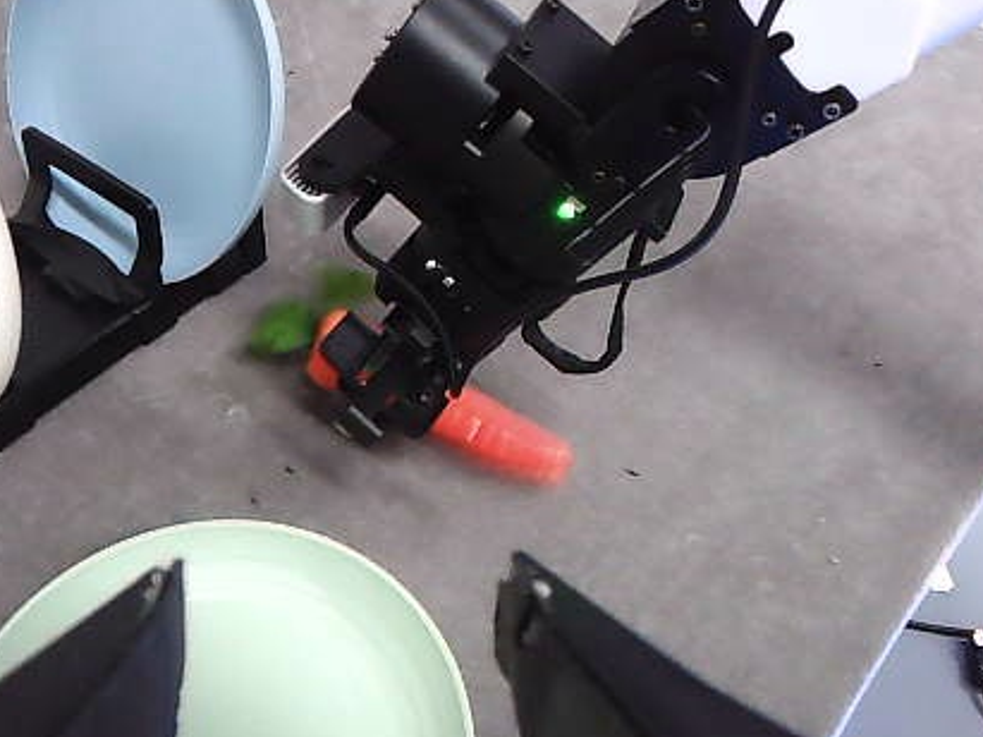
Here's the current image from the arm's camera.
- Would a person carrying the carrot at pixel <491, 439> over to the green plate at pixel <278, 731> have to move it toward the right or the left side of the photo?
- Left
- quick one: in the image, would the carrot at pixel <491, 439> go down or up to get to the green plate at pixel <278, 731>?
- Down
